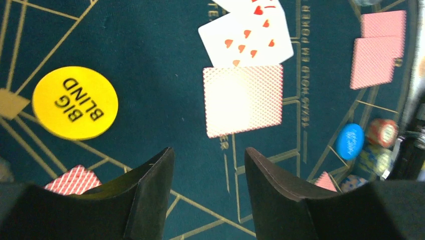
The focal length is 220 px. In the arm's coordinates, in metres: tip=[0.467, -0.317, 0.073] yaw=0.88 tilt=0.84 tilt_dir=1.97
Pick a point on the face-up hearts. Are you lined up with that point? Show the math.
Face-up hearts: at (248, 37)
Where the gripper would land if lowered vertically: (186, 135)
Gap right in the picture ~ 0.060 m
Gap up in the picture ~ 0.088 m
Picture right, in the arm's axes = (cos(yaw), sin(yaw)) = (cos(0.88), sin(0.88)) = (0.637, 0.771)
Picture up, in the arm's axes = (-sin(yaw), cos(yaw)) = (-0.771, 0.637)
Move = gap right * picture right + gap up * picture up = 0.060 * (0.637, 0.771) + 0.088 * (-0.771, 0.637) = (-0.030, 0.102) m
New position = tip + move = (0.467, -0.317) + (-0.030, 0.102) = (0.437, -0.215) m
Distance to move = sqrt((-0.030)**2 + 0.102**2) = 0.106 m
Lined up (within 0.02 m)? 0.106 >= 0.02, so no
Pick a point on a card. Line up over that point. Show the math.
Card: at (243, 100)
Where the gripper would land if lowered vertically: (186, 135)
Gap right in the picture ~ 0.058 m
Gap up in the picture ~ 0.030 m
Picture right, in the arm's axes = (cos(yaw), sin(yaw)) = (cos(0.88), sin(0.88)) = (0.637, 0.771)
Picture up, in the arm's axes = (-sin(yaw), cos(yaw)) = (-0.771, 0.637)
Move = gap right * picture right + gap up * picture up = 0.058 * (0.637, 0.771) + 0.030 * (-0.771, 0.637) = (0.014, 0.064) m
New position = tip + move = (0.467, -0.317) + (0.014, 0.064) = (0.481, -0.253) m
Distance to move = sqrt(0.014**2 + 0.064**2) = 0.066 m
Already lined up (within 0.02 m)? 0.066 >= 0.02, so no
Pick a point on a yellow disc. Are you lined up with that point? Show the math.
Yellow disc: at (75, 102)
Where the gripper would land if lowered vertically: (186, 135)
Gap right in the picture ~ -0.082 m
Gap up in the picture ~ 0.032 m
Picture right, in the arm's axes = (cos(yaw), sin(yaw)) = (cos(0.88), sin(0.88)) = (0.637, 0.771)
Picture up, in the arm's axes = (-sin(yaw), cos(yaw)) = (-0.771, 0.637)
Move = gap right * picture right + gap up * picture up = -0.082 * (0.637, 0.771) + 0.032 * (-0.771, 0.637) = (-0.077, -0.043) m
New position = tip + move = (0.467, -0.317) + (-0.077, -0.043) = (0.390, -0.360) m
Distance to move = sqrt((-0.077)**2 + (-0.043)**2) = 0.088 m
Lined up (within 0.02 m)? 0.088 >= 0.02, so no
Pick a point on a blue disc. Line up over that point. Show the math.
Blue disc: at (350, 141)
Where the gripper would land if lowered vertically: (186, 135)
Gap right in the picture ~ 0.231 m
Gap up in the picture ~ -0.028 m
Picture right, in the arm's axes = (cos(yaw), sin(yaw)) = (cos(0.88), sin(0.88)) = (0.637, 0.771)
Picture up, in the arm's axes = (-sin(yaw), cos(yaw)) = (-0.771, 0.637)
Move = gap right * picture right + gap up * picture up = 0.231 * (0.637, 0.771) + (-0.028) * (-0.771, 0.637) = (0.169, 0.160) m
New position = tip + move = (0.467, -0.317) + (0.169, 0.160) = (0.636, -0.157) m
Distance to move = sqrt(0.169**2 + 0.160**2) = 0.233 m
Already lined up (within 0.02 m)? 0.233 >= 0.02, so no
